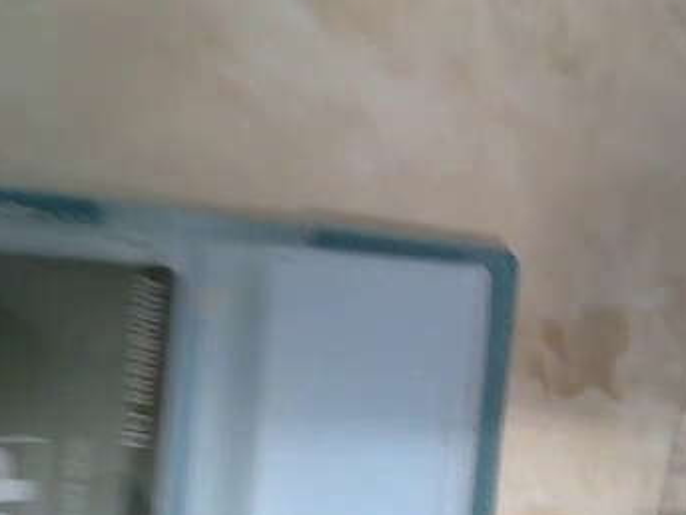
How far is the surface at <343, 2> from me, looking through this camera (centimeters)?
15.9
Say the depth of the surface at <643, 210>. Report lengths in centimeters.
22.4
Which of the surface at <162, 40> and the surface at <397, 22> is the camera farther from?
surface at <397, 22>
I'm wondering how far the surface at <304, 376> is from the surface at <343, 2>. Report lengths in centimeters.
7.5
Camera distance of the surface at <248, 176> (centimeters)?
14.9
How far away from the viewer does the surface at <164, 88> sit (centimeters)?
13.9
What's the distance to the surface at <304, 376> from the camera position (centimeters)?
15.4
